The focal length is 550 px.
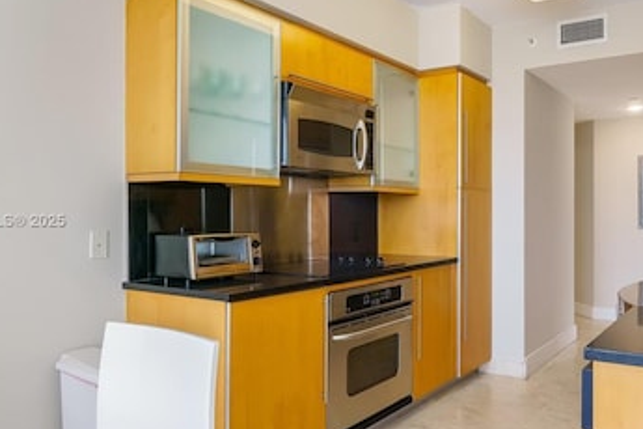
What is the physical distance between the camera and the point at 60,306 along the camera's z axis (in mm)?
2422

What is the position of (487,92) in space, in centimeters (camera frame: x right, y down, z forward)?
(127, -93, 402)

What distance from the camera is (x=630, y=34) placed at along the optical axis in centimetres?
337

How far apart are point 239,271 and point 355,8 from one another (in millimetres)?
1673

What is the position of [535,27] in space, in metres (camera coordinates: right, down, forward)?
(1.57, -1.37, 3.81)

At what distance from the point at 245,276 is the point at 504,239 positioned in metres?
2.09

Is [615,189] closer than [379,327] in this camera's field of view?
No

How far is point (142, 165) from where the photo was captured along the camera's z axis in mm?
2568

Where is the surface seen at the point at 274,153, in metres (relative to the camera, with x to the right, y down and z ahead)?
(-0.21, -0.30, 2.86)

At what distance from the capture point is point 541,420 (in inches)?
121

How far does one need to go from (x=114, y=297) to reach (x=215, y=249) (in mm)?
458

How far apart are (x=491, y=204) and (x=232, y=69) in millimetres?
2232

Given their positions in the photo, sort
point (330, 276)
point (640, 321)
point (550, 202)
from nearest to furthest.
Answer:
point (640, 321) < point (330, 276) < point (550, 202)

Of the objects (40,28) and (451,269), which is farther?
(451,269)

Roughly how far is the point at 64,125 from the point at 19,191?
1.03 ft

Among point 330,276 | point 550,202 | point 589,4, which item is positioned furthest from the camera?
point 550,202

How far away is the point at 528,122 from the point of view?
3953mm

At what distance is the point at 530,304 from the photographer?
13.0 feet

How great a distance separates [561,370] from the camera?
4.02 meters

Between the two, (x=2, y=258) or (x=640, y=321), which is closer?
(x=640, y=321)

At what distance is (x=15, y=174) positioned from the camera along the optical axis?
232 centimetres

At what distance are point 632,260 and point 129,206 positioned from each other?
529cm

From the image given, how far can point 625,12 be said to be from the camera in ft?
11.2
